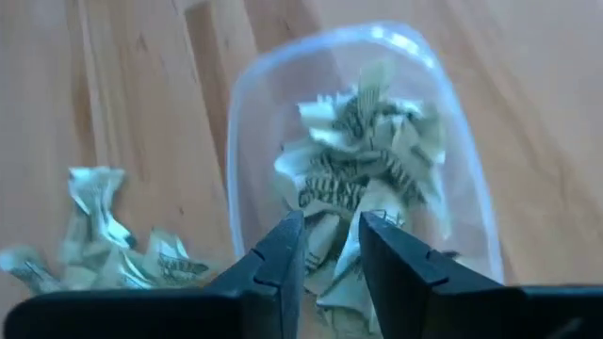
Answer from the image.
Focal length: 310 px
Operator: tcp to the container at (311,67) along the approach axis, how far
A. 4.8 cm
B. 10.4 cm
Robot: B. 10.4 cm
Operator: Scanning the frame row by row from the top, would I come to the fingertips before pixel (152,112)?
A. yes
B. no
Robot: B. no
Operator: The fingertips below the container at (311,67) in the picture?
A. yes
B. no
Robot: A. yes
